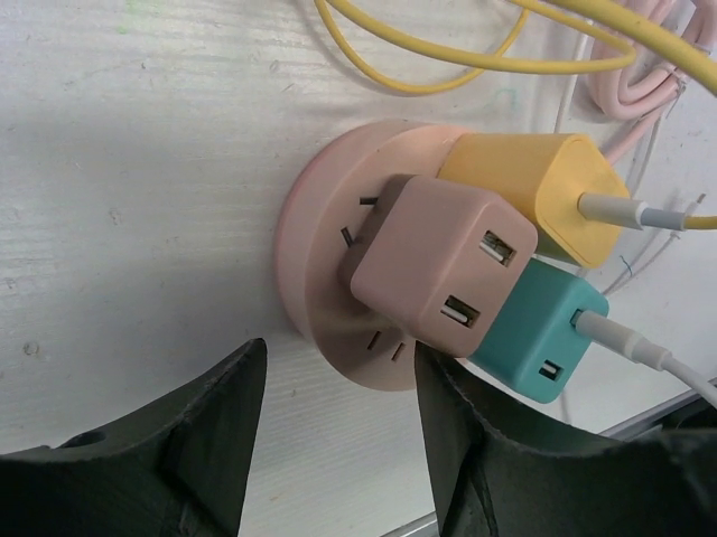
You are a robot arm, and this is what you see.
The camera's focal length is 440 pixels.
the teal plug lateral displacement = 5.7 centimeters right
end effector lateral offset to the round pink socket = 0.6 centimeters right
